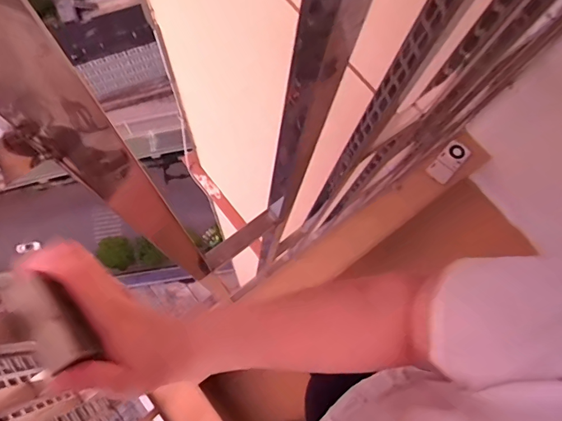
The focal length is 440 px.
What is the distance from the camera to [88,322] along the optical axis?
0.299 meters

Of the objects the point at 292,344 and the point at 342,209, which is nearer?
the point at 292,344

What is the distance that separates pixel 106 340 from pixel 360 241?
130.9 centimetres

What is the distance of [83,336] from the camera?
0.960 ft

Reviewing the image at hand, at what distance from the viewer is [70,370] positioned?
10.79 inches

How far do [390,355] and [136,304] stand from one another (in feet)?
0.788

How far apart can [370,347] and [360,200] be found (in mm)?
1133

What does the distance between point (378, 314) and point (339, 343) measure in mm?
47

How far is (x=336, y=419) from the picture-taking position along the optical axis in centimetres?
50.0

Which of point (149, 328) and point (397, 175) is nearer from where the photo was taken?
point (149, 328)

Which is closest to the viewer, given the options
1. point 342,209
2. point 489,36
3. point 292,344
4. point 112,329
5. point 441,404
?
point 112,329

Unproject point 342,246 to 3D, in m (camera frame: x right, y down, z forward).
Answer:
(0.209, 0.123, 1.542)

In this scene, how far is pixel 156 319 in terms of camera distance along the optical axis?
0.349m

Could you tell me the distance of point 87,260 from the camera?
0.316 m

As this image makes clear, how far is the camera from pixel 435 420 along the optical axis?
32.8cm

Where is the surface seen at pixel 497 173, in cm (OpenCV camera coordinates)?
(75.5, -13.0, 160.3)

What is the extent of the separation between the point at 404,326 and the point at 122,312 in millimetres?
253

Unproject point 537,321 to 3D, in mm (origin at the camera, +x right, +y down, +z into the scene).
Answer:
(323, 140, 585)

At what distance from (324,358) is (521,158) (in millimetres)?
1341

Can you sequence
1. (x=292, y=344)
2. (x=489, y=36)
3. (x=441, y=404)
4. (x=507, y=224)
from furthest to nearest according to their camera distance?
(x=507, y=224) → (x=489, y=36) → (x=292, y=344) → (x=441, y=404)

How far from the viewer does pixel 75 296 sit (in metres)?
0.297

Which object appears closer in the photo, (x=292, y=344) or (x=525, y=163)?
(x=292, y=344)

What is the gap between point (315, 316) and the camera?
43.4 cm
